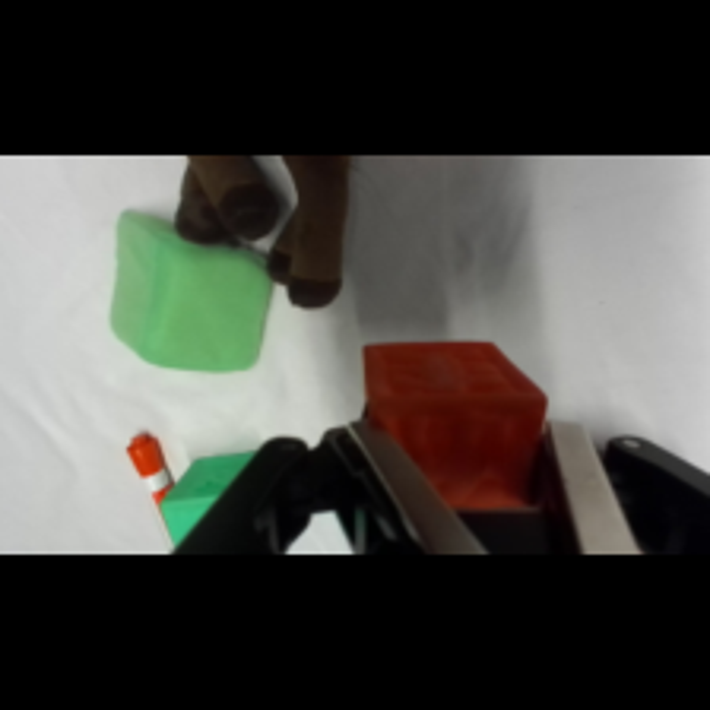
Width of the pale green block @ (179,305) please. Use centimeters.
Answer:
Close to 8.5 cm.
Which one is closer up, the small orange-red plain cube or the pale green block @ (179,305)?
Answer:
The small orange-red plain cube is nearer.
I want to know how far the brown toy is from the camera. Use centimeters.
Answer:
About 17.7 cm.
